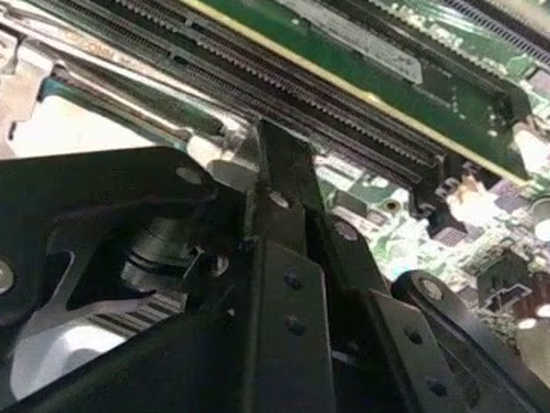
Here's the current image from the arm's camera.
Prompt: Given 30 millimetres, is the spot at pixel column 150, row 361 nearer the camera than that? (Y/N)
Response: N

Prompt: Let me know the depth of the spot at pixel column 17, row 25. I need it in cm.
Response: Roughly 15 centimetres

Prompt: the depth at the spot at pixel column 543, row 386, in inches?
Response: Roughly 4 inches

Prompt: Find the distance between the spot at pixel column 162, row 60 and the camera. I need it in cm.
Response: Roughly 15 centimetres

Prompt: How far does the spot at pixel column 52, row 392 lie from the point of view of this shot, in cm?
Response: Roughly 7 centimetres

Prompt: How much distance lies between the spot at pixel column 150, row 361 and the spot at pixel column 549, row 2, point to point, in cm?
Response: Roughly 6 centimetres

